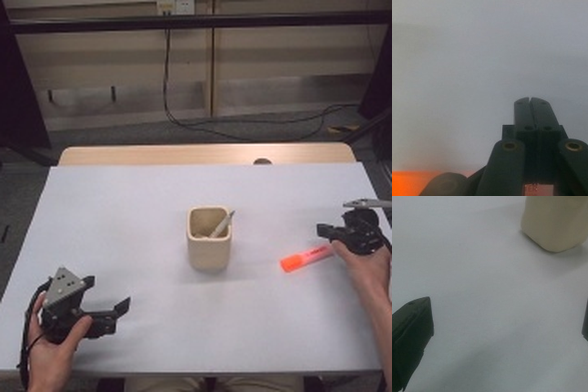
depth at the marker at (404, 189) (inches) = 5
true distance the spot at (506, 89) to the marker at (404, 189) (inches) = 4
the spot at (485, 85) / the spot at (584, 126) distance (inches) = 3
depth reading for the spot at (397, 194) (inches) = 5
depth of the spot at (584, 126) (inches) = 5
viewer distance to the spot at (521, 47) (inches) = 7
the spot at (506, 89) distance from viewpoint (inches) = 6
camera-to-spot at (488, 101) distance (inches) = 6
